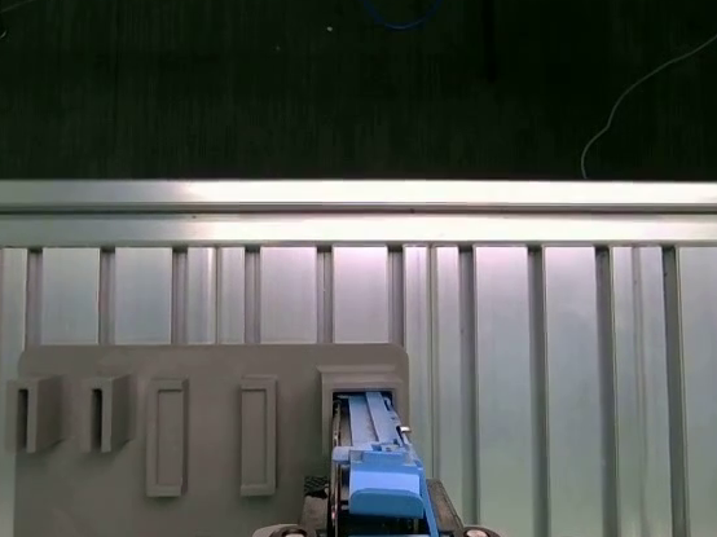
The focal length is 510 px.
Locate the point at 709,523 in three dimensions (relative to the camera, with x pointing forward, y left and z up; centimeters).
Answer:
(29.0, -19.8, -14.4)

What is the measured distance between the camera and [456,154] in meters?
1.126

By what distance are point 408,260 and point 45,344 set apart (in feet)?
0.666

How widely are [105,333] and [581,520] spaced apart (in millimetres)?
284

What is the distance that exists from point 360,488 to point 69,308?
0.734ft

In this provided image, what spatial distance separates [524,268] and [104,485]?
0.257 m

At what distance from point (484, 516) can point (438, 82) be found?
1026 millimetres

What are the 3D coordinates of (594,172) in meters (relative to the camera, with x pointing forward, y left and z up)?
(1.152, -0.525, 0.213)

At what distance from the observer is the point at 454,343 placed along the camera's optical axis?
0.942ft

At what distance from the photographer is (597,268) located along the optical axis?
0.976 feet

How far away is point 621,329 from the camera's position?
294mm

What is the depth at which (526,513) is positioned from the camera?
0.283 metres

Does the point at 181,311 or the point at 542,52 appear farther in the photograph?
the point at 542,52

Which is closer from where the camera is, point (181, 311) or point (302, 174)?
point (181, 311)

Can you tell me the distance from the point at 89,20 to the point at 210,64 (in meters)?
0.277

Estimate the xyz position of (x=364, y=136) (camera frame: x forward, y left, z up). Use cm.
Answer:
(111.3, -1.2, 28.5)

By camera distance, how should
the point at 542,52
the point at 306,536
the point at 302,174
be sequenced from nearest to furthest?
the point at 306,536 < the point at 302,174 < the point at 542,52

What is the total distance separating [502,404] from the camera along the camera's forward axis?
28.7cm

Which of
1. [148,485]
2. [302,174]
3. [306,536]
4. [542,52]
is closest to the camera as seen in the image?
[306,536]

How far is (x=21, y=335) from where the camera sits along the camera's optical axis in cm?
26.9

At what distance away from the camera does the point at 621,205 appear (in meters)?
0.298

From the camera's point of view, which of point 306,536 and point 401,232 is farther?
point 401,232

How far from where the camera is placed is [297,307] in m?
0.282
